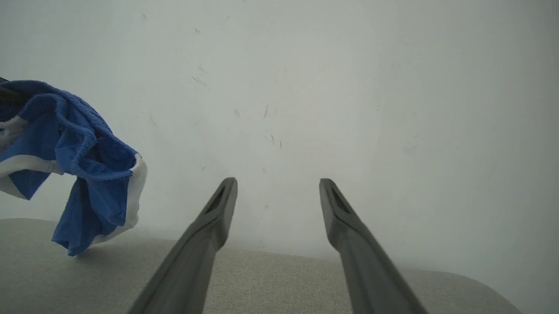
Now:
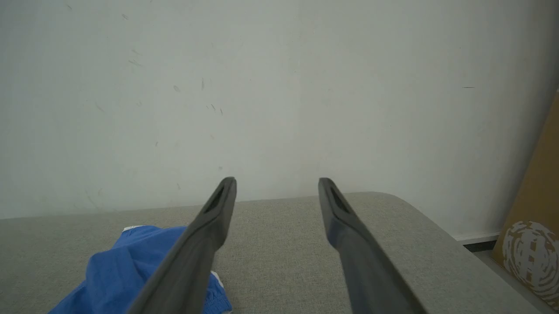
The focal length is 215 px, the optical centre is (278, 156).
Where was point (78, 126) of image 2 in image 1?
[128, 138]
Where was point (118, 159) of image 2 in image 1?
[160, 179]
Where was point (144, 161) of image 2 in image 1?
[186, 185]
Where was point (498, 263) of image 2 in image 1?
out of view
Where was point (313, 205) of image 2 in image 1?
hidden
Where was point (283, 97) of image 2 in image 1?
[358, 138]
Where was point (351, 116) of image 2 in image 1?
[441, 174]
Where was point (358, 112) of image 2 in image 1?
[451, 171]
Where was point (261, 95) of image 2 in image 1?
[331, 133]
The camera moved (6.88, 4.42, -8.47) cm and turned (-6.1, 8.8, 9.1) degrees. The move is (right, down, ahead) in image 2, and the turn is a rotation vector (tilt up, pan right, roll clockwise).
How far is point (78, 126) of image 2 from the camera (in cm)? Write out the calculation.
Same point in image 1: (128, 138)
Lens distortion: too large to triangulate
Depth by eye ≈ 52.6 cm
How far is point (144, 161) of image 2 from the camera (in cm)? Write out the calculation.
Same point in image 1: (186, 185)
Lens distortion: small
Without the rotation = (186, 185) rotated by (6.1, -8.8, -9.1) degrees = (150, 181)
Parallax in y = 181 - 161 = 20 px
Pixels from centre = 181 - 156 = 25 px
Depth = (focal length * move down - pixels from centre * move ahead) / parallax = (215 * 4.42 - 25 * (-8.47)) / 20 = (950.3 - (-211.75)) / 20 = 1162.05 / 20 = 58.1 cm
